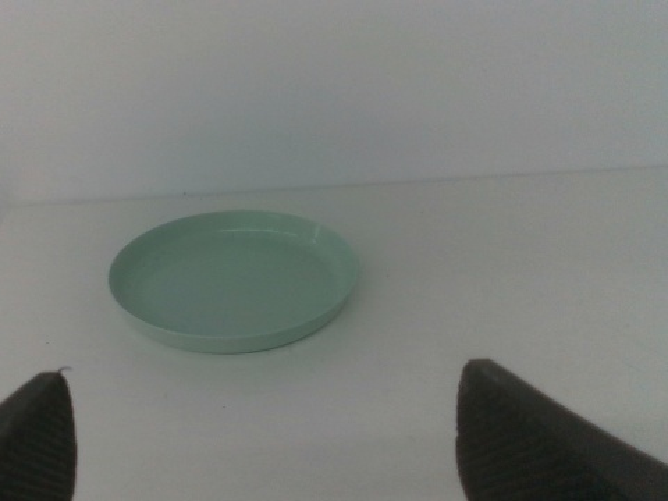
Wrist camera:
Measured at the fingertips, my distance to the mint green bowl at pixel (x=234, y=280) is 14 in.
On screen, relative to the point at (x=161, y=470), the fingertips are higher.
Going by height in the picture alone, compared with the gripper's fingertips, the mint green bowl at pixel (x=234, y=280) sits higher.
